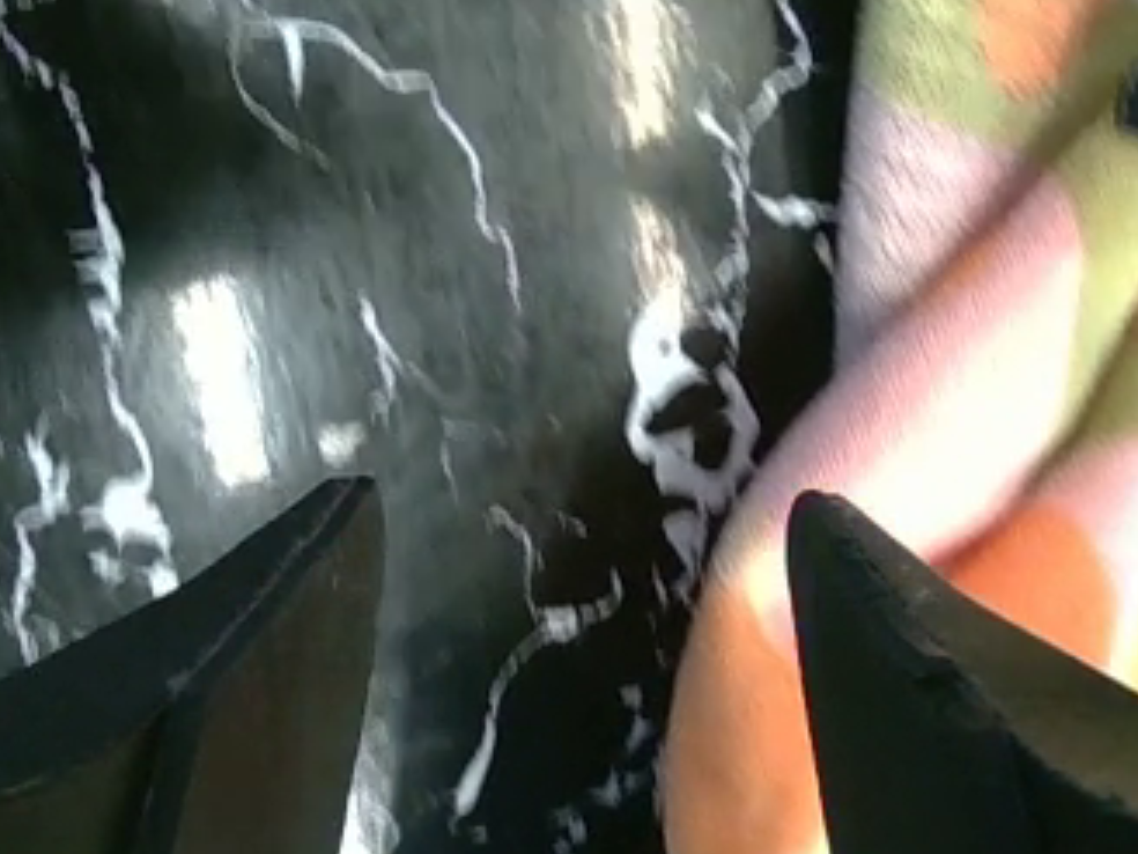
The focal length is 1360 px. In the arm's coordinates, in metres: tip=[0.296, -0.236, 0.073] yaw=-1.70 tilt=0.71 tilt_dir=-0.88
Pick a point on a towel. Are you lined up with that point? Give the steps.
Towel: at (1087, 421)
Spot straight below the gripper: (377, 352)
Offset right in the image ≈ 0.127 m
Offset up in the image ≈ -0.028 m
Image right, in the arm's axes = (cos(yaw), sin(yaw)) = (cos(-1.70), sin(-1.70)) = (-0.129, -0.992)
Image up, in the arm's axes = (-sin(yaw), cos(yaw)) = (0.992, -0.129)
Move = offset right · image right + offset up · image up = 0.127 · (-0.129, -0.992) + (-0.028) · (0.992, -0.129) = (-0.044, -0.122) m
Target = tip + move = (0.296, -0.236) + (-0.044, -0.122) = (0.252, -0.358) m
Distance to move = √((-0.044)² + (-0.122)²) = 0.130 m
Lined up (within 0.02 m)? 0.130 ≥ 0.02, so no
